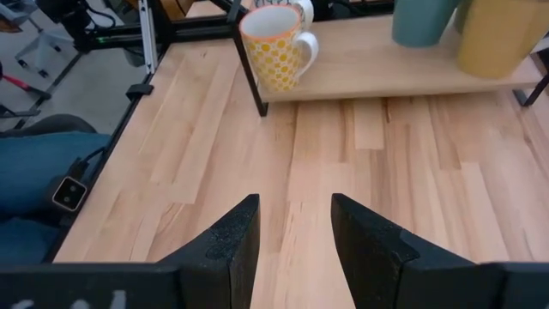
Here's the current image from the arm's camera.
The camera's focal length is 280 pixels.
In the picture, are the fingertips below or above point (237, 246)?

Above

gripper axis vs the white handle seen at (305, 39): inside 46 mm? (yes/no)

No

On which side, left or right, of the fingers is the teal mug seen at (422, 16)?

right

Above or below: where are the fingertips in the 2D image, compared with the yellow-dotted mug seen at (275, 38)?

Below

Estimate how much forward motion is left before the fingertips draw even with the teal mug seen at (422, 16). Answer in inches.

14.2

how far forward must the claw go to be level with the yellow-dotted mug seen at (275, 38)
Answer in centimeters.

29.0

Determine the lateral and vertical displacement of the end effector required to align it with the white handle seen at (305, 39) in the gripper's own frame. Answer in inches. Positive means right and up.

1.3, 2.8

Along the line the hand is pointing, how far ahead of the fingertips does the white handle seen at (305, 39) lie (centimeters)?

30.0

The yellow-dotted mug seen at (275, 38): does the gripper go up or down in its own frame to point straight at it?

up

